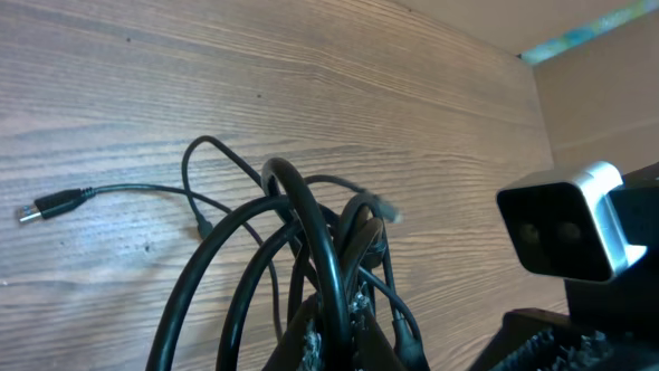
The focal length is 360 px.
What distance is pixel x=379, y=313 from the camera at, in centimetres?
42.8 centimetres.
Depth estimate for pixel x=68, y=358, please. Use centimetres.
26.0 centimetres.
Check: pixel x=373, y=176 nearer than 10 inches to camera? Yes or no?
No.
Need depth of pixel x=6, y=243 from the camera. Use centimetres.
25.6 centimetres.
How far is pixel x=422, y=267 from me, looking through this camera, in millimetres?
491 millimetres.
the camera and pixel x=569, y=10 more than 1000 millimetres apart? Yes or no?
No.
